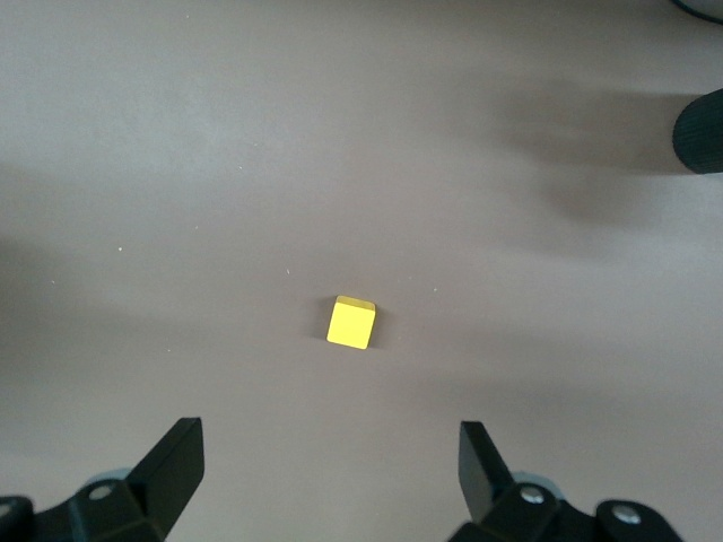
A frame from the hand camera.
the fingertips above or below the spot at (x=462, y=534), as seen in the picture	above
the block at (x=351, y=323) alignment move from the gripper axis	0.1 cm left; 4.4 cm down
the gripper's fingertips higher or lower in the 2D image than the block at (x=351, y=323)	lower
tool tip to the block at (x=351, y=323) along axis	36.5 cm
